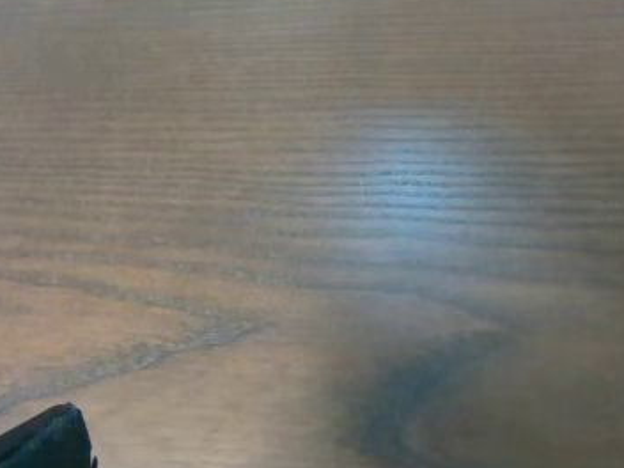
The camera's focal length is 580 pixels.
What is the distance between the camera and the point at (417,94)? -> about 23.2 cm
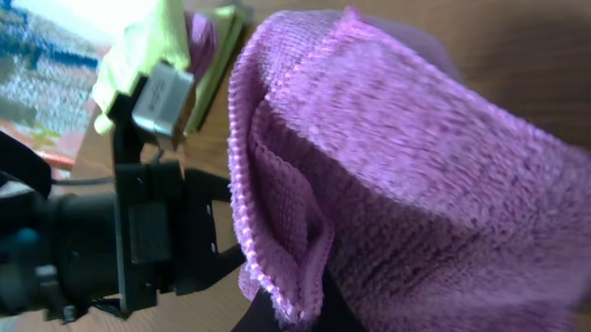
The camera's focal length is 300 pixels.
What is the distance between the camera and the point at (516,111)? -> about 14.5 cm
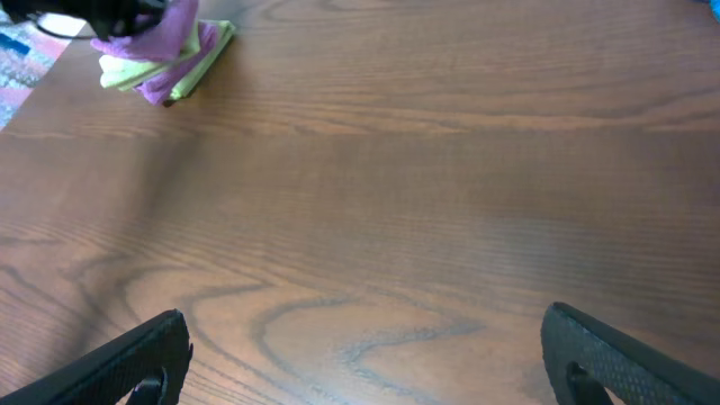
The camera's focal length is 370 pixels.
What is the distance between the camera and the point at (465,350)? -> about 27.0 cm
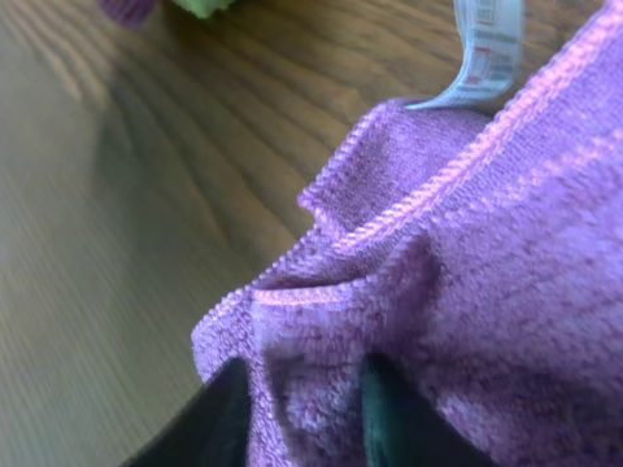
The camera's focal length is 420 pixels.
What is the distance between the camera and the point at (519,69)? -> about 11.5 cm
